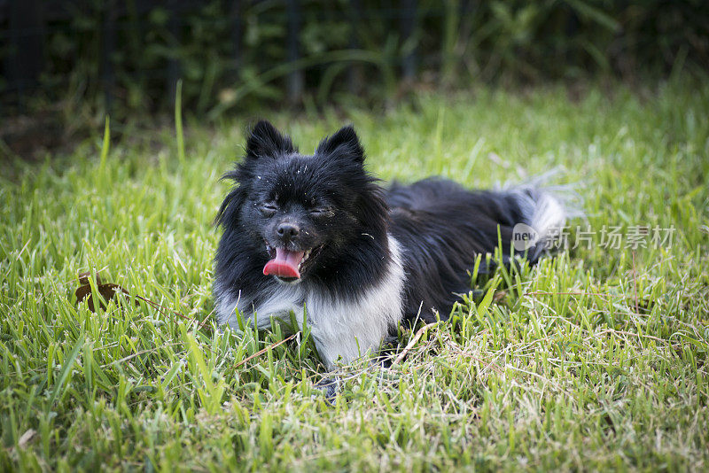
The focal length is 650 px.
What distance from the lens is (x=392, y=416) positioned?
239 cm

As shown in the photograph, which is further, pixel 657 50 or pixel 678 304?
pixel 657 50

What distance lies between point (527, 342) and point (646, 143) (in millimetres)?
3241

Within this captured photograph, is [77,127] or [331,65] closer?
[77,127]

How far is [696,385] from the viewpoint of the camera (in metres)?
2.60

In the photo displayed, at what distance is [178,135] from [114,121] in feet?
6.40

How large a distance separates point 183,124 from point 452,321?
4.46m

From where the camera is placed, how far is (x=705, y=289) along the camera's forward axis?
3.35 metres

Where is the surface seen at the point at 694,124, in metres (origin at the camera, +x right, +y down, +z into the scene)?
(2.91, -0.96, 5.54)

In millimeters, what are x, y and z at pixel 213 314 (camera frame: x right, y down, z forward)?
(-672, 369, 3078)

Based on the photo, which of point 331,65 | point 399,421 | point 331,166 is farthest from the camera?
point 331,65

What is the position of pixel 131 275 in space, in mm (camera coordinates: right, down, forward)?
(-1105, 196, 3209)

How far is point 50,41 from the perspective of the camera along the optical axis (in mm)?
6164

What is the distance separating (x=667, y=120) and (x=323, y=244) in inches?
173

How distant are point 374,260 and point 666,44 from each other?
244 inches

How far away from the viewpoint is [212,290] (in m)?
3.11

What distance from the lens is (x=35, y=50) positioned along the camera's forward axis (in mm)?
6000

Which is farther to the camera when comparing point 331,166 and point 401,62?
point 401,62

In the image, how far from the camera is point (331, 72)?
7.06m

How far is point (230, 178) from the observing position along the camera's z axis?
297 centimetres

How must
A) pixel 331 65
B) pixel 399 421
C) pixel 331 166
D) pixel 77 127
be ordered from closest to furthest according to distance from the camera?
pixel 399 421 < pixel 331 166 < pixel 77 127 < pixel 331 65

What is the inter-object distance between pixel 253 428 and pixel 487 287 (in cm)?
159

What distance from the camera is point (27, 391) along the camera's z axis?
2443 mm
